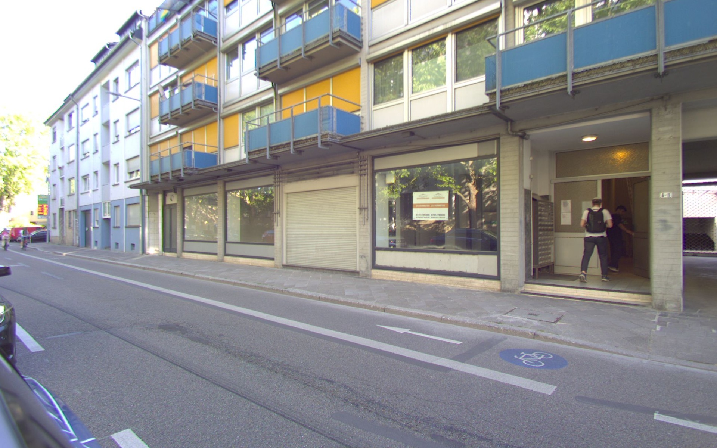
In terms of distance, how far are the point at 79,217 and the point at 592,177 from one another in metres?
36.6

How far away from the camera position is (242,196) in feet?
58.1

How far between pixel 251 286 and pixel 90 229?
27.0 meters

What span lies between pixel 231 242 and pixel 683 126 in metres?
14.1

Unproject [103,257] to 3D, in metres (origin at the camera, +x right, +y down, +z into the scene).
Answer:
(-14.42, 1.94, 21.56)

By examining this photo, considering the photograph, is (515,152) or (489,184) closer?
(515,152)

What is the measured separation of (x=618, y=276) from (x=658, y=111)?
12.4ft

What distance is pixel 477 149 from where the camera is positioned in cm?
847

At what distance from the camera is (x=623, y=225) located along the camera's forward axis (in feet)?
30.9

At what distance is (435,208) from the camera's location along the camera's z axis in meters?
9.21

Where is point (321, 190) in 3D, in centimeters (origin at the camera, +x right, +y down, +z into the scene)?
(-100, -99, 1183)

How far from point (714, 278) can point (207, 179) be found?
57.1 feet

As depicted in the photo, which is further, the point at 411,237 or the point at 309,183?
the point at 411,237

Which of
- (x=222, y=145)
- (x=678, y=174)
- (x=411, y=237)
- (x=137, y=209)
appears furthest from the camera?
(x=137, y=209)

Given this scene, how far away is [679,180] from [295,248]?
9891 mm

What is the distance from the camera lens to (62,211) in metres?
36.8

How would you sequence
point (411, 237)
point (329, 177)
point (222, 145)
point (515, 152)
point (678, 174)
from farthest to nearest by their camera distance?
point (411, 237) > point (222, 145) > point (329, 177) > point (515, 152) > point (678, 174)

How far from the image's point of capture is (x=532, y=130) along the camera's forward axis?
7802 mm

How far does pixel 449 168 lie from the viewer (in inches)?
381

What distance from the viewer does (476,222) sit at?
16.3 meters

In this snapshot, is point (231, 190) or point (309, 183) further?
point (231, 190)

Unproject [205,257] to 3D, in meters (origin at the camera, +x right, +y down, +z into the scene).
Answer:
(-6.63, 1.52, 16.75)

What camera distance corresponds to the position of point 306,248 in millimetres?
12321
